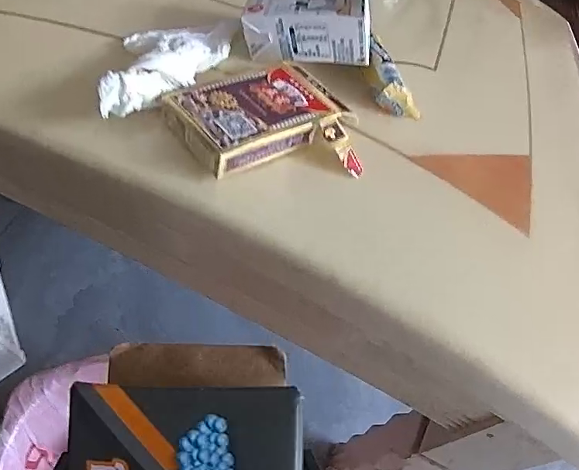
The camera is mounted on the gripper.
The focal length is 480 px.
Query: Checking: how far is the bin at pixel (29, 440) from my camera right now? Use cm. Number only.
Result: 33.9
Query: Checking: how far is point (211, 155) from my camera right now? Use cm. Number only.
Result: 25.3
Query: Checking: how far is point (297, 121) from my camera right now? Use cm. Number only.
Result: 27.2
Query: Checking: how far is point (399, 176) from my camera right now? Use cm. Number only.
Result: 30.2
